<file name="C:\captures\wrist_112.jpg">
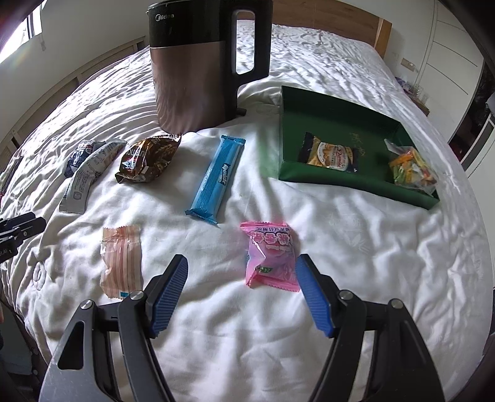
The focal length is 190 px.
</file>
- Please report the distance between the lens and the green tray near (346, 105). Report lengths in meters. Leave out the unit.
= 0.310
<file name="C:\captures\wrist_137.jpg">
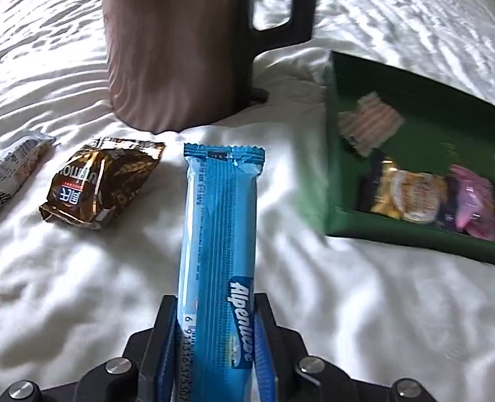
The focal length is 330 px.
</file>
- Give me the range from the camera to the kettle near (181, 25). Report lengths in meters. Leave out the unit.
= 0.228
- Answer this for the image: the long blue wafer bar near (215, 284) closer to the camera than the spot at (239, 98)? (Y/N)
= Y
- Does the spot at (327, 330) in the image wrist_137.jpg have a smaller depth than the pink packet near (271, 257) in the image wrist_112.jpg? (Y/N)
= N
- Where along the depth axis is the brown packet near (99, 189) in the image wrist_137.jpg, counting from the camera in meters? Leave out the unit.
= 0.203
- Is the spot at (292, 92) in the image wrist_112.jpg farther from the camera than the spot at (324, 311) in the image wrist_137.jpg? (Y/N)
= Y
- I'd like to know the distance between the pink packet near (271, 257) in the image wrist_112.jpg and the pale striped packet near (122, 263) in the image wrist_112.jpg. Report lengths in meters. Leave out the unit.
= 0.147
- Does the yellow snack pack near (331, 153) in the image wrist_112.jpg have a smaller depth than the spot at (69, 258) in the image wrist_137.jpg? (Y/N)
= N
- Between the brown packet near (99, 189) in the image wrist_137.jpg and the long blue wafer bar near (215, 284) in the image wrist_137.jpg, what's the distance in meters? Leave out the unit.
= 0.136
